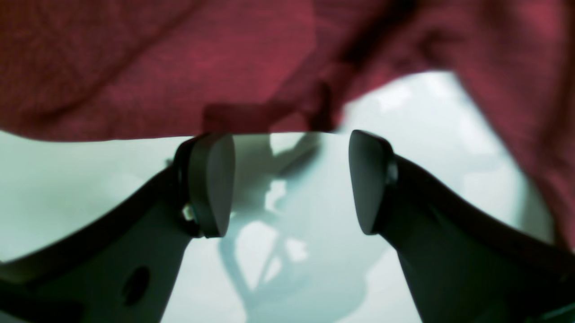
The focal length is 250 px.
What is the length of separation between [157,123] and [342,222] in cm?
12.1

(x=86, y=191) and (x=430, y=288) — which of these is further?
(x=86, y=191)

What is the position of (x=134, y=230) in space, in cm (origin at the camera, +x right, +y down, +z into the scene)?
(-3.8, 1.7, 6.0)

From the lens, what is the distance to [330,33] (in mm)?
121

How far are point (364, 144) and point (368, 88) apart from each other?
0.052 m

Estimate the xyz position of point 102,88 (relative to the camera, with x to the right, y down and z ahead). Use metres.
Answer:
(-0.092, -0.037, 0.121)

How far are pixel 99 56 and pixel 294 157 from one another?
0.108 meters

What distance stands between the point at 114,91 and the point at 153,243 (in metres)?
0.094

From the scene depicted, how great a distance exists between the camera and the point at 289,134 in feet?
0.437

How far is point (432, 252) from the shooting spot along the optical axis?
0.064 metres

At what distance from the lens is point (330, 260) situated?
0.164 meters

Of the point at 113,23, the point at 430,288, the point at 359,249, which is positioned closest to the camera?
the point at 430,288

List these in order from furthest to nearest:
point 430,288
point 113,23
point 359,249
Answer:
point 359,249 > point 113,23 > point 430,288

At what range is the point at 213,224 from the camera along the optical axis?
0.083 meters

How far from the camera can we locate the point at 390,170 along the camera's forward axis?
0.076 m

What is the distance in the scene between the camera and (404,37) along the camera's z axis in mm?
123

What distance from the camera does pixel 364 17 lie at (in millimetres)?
120

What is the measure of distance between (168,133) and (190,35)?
51mm

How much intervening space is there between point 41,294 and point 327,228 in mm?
133

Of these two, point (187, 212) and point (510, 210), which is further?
point (510, 210)

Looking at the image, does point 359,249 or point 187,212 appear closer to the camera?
point 187,212

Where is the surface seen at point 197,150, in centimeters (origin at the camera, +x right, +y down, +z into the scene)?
(-3.0, -0.4, 8.1)

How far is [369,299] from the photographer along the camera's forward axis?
0.180 m
